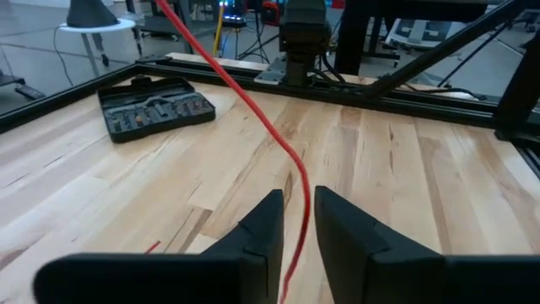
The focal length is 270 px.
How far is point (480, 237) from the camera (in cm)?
26.7
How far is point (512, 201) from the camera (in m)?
0.311
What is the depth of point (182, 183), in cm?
31.9
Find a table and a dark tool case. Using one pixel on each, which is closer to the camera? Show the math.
Table: at (439, 194), depth ~ 31.6 cm
Dark tool case: at (154, 105), depth ~ 44.4 cm
Comparison: 31.6 < 44.4
Closer: table
